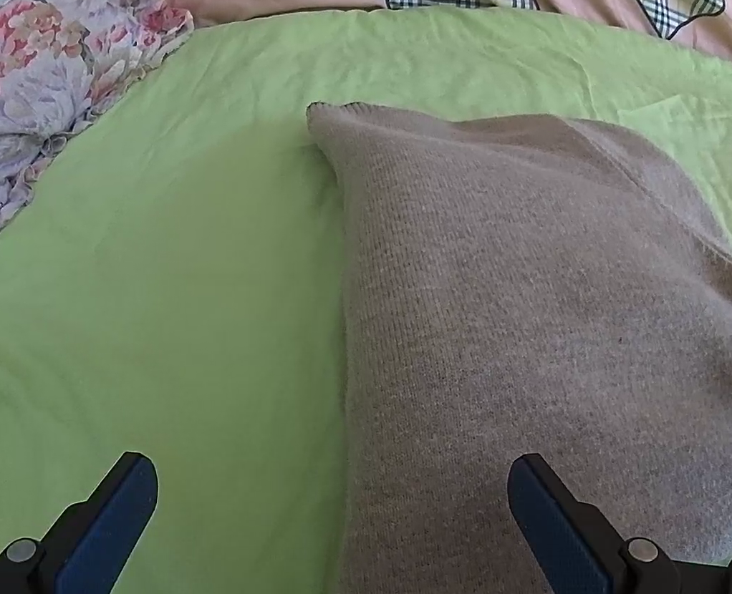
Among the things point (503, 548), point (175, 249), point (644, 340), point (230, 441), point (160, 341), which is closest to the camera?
point (503, 548)

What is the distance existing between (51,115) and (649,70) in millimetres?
672

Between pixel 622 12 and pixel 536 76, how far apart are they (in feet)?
0.815

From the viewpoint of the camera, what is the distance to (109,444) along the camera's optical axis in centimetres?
16.9

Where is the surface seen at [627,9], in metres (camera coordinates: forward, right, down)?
(0.424, 0.355, -0.390)

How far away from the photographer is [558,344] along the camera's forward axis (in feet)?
0.472

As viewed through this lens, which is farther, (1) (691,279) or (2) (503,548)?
(1) (691,279)

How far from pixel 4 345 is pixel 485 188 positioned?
0.287m

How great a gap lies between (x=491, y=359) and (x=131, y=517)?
11.4cm

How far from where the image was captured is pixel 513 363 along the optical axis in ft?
0.452

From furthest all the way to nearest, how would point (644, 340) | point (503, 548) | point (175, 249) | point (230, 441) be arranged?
point (175, 249) → point (230, 441) → point (644, 340) → point (503, 548)

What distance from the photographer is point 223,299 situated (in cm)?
23.0

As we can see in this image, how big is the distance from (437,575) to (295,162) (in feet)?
0.901

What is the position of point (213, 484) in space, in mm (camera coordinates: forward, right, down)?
(161, -61, 76)

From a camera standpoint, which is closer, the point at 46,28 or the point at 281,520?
the point at 281,520

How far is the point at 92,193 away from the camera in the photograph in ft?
1.024

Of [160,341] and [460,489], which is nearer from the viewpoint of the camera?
[460,489]

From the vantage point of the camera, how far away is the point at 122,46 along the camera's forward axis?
0.424m

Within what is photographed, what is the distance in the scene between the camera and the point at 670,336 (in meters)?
0.148

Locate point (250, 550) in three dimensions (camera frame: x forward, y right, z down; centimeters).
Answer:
(14.3, -4.2, 9.5)

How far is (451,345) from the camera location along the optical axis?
0.140 m

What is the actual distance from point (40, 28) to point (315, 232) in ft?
1.315

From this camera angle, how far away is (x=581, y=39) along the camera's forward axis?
1.407 feet
